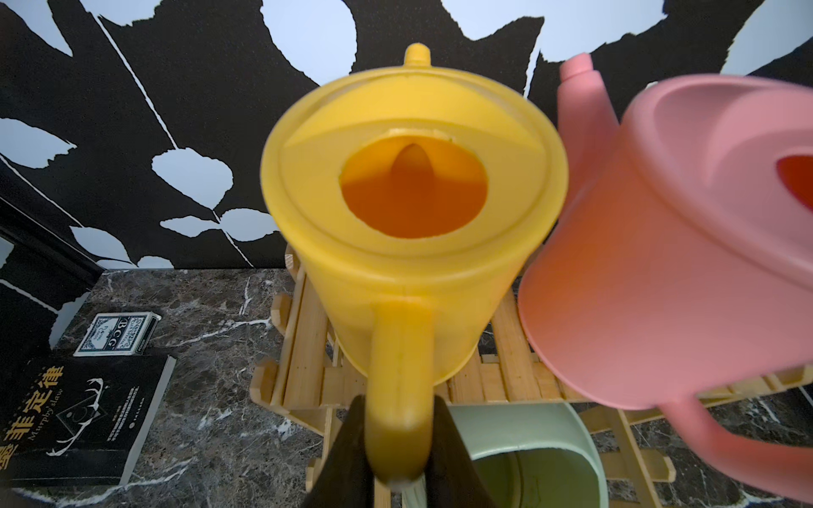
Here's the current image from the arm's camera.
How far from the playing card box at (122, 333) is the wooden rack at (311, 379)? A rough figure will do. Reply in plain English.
Approximately 49 centimeters.
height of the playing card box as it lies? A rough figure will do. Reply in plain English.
Its top is 2 centimeters up.
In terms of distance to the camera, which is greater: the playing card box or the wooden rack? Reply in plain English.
The playing card box is farther.
